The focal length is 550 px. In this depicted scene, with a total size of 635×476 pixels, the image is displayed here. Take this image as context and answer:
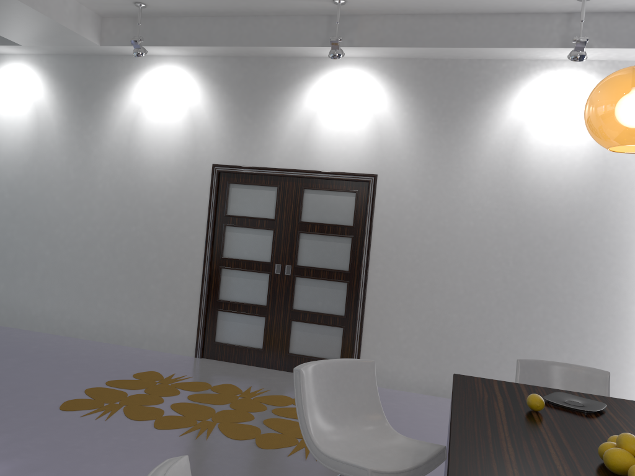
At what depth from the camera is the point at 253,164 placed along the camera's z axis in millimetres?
5701

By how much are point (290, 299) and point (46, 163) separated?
330 centimetres

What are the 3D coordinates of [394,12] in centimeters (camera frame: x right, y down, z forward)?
(70, -205, 499)

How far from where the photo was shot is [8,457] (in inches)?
123

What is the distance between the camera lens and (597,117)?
6.64 feet

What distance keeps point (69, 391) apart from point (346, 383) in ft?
8.81

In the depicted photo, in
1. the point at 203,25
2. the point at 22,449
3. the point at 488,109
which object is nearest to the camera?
the point at 22,449

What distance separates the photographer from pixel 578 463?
1744 millimetres

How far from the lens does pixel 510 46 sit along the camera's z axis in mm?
4796

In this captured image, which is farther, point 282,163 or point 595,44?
point 282,163

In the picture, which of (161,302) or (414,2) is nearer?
(414,2)

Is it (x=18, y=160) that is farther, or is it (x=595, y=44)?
(x=18, y=160)

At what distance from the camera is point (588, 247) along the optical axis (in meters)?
4.89

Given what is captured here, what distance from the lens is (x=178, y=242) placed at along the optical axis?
5.91m

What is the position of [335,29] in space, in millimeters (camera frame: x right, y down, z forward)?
(173, -1971, 5195)

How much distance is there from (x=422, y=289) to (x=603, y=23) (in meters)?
2.75

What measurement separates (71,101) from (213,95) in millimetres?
1761

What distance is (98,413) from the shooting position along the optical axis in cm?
395

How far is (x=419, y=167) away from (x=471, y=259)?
39.5 inches

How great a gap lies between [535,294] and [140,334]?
408 centimetres

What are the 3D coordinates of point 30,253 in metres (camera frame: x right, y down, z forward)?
(-3.34, 0.18, 6.39)

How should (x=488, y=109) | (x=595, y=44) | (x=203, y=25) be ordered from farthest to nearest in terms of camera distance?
(x=203, y=25) → (x=488, y=109) → (x=595, y=44)

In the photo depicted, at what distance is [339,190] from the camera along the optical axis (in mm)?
5483
